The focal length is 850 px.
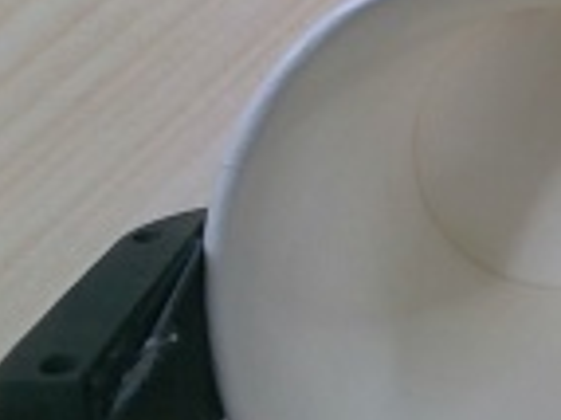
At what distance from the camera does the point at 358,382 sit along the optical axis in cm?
10.0

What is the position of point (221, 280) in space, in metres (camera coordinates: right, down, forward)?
(-0.006, 0.007, 0.089)

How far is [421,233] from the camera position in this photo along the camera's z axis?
0.12 metres

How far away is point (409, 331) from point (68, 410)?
0.05m

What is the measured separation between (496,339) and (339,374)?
0.02 m

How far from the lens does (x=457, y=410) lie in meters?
0.10

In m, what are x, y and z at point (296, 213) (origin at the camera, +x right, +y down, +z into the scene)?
(0.002, 0.000, 0.098)

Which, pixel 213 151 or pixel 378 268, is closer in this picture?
pixel 378 268

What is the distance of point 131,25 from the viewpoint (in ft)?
0.74

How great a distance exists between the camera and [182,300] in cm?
8.4

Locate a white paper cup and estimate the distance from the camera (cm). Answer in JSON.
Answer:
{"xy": [547, 308], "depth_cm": 11.4}

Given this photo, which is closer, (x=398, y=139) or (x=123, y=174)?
(x=398, y=139)

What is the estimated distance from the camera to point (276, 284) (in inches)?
3.78

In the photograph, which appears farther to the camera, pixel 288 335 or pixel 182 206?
pixel 182 206

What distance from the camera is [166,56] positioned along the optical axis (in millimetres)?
223

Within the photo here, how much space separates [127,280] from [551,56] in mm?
63

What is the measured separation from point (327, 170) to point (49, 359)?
4.1 cm

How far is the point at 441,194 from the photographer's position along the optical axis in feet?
0.40
